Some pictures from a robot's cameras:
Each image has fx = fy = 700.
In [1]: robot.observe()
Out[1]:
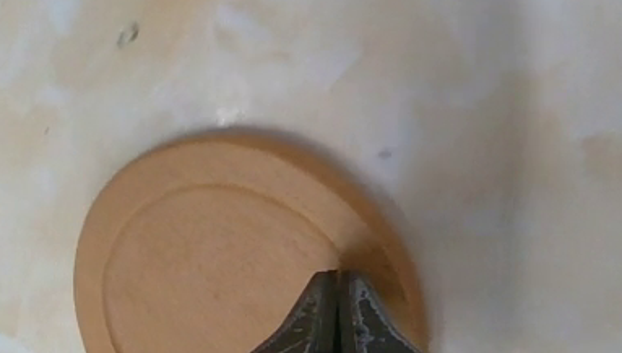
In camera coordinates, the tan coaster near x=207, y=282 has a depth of 16.8 cm.
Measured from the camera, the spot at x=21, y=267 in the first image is 19.5 cm away.
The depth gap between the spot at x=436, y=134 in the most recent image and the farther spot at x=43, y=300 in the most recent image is 5.1 cm.
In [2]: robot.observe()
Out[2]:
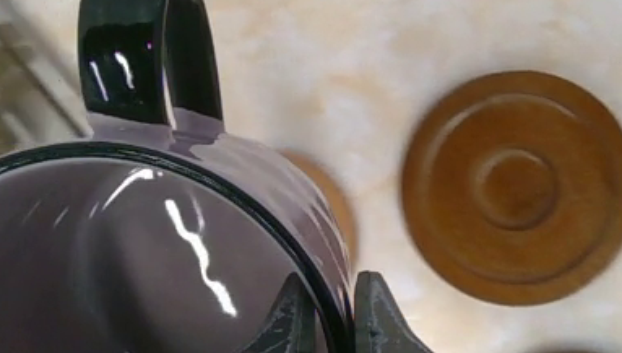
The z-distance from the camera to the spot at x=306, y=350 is 10.0 cm.
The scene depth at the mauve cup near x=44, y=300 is 15.4 cm.
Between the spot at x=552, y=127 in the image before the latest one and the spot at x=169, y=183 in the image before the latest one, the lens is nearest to the spot at x=552, y=127 in the image before the latest one.
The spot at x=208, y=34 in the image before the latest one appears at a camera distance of 15.7 cm.
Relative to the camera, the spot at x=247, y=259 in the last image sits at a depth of 15.6 cm.
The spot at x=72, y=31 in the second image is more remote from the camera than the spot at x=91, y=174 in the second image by 25.4 cm.
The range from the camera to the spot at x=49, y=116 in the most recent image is 39.9 cm.
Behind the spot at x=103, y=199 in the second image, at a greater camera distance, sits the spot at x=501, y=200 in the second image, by 17.0 cm.
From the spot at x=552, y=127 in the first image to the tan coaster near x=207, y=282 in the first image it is 8.6 cm.
